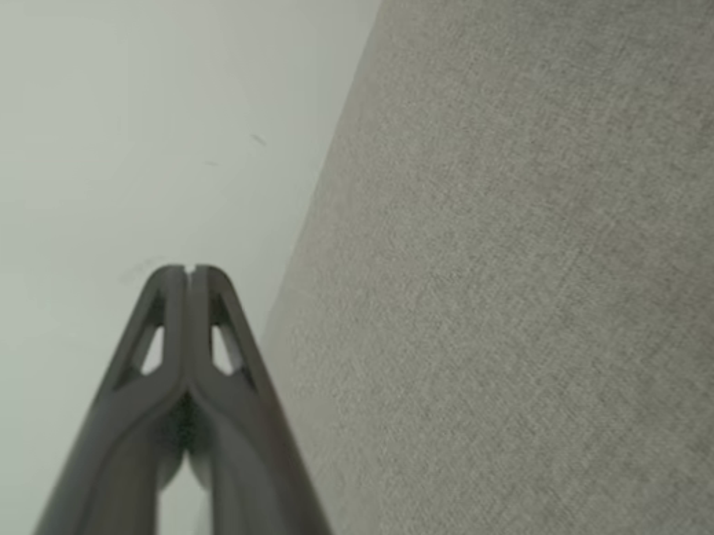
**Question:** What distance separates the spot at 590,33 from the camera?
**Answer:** Close to 21.4 centimeters.

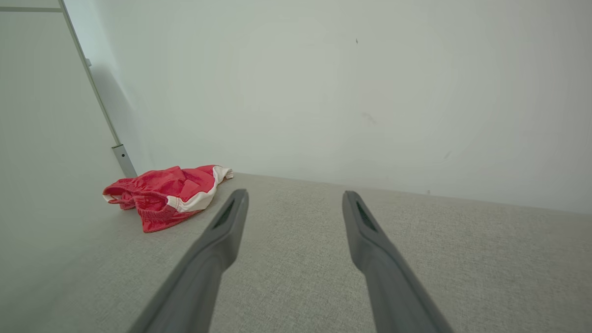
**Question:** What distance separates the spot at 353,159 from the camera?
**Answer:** Close to 61.4 centimeters.

